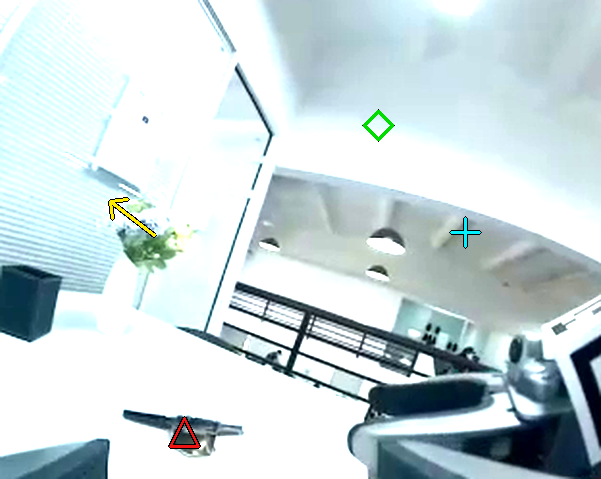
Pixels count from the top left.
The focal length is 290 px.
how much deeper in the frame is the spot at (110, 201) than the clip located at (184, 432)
~85.2 cm
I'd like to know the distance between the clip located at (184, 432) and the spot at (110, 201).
~116.9 cm
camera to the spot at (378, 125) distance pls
~260.2 cm
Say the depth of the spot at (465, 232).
~436.8 cm
